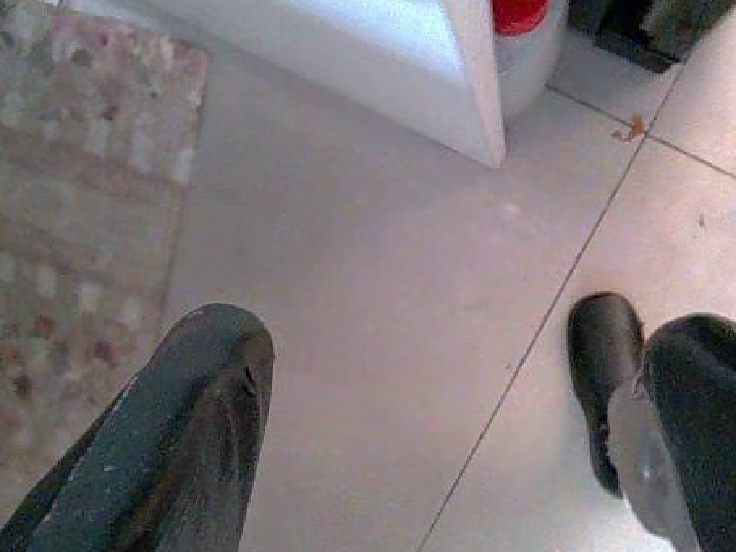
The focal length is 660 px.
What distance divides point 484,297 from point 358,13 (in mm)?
426

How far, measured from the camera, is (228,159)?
0.686 meters

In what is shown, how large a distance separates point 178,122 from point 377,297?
10.67 inches

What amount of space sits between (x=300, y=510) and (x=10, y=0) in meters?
0.612

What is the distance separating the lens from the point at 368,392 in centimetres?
66.7

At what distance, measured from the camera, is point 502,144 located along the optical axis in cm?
52.6

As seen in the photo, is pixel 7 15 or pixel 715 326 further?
pixel 7 15

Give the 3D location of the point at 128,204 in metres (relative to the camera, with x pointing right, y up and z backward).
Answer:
(-0.250, 0.074, -0.716)

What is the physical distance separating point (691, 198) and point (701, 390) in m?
0.565

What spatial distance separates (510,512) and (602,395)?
161 millimetres

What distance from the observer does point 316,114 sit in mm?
658

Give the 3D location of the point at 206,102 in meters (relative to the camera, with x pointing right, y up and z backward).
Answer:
(-0.162, 0.174, -0.687)

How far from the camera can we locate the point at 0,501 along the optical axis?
78.4 cm

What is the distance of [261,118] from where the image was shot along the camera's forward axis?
674 millimetres

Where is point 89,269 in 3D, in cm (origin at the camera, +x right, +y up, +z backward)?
(-29.8, 0.6, -73.3)

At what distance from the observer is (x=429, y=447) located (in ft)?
2.157

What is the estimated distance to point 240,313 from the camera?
9.6cm

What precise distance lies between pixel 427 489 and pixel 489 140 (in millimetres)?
384

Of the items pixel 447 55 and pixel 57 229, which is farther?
pixel 57 229

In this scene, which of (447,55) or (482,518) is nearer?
(447,55)

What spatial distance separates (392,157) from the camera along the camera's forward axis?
64.2 centimetres

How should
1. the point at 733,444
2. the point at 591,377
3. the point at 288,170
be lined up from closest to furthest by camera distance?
the point at 733,444 → the point at 591,377 → the point at 288,170

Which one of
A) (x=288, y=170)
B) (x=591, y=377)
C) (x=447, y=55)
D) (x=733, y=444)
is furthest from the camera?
(x=288, y=170)
